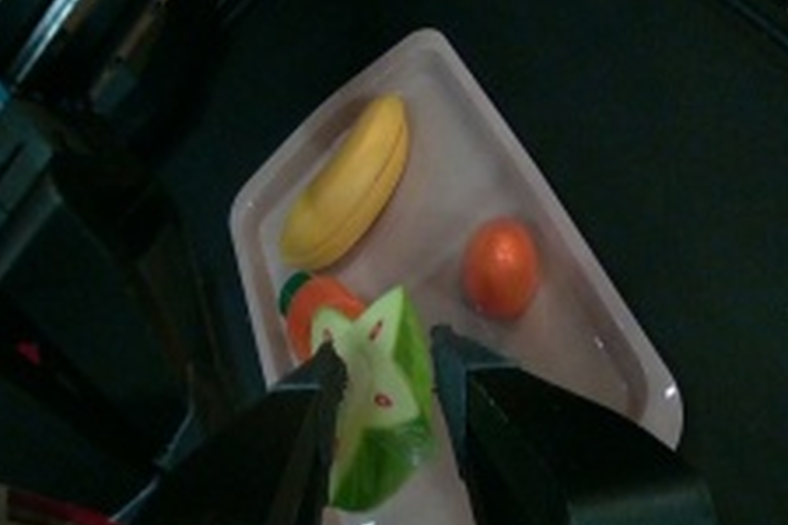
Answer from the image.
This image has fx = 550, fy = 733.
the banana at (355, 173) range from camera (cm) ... 26.9
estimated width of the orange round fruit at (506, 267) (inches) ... 1.2
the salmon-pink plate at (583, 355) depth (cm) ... 22.0
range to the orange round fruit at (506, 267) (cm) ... 21.9
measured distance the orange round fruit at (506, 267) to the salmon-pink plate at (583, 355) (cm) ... 4.1
